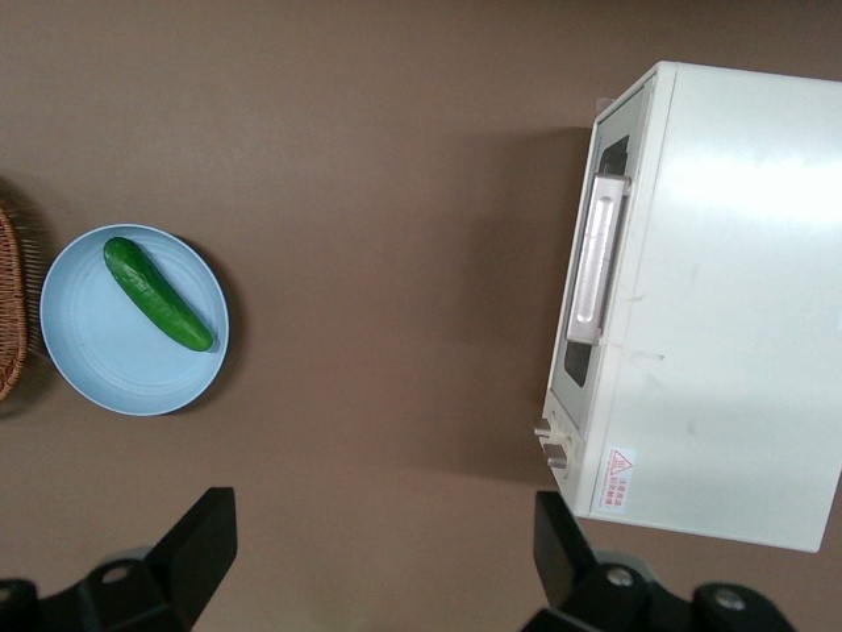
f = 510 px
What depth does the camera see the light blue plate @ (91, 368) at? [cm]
60.8 centimetres
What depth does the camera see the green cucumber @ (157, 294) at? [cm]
56.2 centimetres
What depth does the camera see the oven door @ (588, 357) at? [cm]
42.5 centimetres
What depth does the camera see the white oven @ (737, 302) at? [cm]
37.8 centimetres
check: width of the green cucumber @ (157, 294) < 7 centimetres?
Yes
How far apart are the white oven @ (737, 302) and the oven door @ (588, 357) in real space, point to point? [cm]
11.7 centimetres
